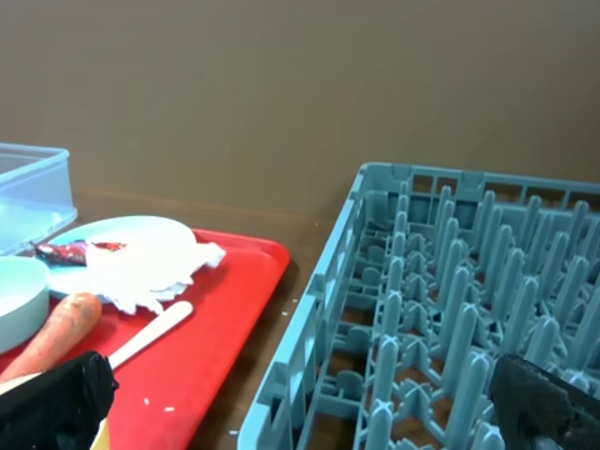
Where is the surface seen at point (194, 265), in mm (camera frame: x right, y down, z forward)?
(-117, 45, 447)

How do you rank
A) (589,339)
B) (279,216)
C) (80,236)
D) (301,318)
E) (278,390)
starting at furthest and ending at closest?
(279,216) > (80,236) > (589,339) > (301,318) > (278,390)

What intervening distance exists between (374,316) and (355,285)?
0.055 meters

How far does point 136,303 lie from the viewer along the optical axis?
15.32 inches

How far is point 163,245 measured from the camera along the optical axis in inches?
18.95

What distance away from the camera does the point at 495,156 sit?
543mm

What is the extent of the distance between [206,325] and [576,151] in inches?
19.74

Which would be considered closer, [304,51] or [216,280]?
[216,280]

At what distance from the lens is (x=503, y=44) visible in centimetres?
48.9

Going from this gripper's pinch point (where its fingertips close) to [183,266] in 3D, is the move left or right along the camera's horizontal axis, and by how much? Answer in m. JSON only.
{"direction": "left", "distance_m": 0.125}

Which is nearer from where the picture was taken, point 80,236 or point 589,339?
point 589,339

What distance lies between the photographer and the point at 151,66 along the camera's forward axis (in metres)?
0.607

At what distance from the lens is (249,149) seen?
0.622m

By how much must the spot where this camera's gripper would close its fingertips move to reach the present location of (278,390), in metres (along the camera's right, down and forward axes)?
(-0.012, 0.055, 0.123)

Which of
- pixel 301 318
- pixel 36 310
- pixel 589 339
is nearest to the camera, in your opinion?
pixel 301 318

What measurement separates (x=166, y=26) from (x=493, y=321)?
566 mm

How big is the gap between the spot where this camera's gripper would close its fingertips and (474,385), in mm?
190

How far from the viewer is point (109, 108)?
2.139 ft

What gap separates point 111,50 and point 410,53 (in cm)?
44.1

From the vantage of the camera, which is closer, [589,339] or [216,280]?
[589,339]

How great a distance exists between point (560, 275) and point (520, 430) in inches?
16.62

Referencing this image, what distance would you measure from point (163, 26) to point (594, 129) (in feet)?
1.948

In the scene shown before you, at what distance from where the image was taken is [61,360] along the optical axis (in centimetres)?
34.5

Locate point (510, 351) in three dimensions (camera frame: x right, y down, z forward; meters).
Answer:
(0.180, 0.108, 0.345)

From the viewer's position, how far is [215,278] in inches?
18.49

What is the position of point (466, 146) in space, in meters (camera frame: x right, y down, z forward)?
(0.225, -0.105, 0.546)

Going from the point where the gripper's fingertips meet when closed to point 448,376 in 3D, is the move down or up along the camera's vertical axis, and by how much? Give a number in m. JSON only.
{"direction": "down", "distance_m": 0.081}
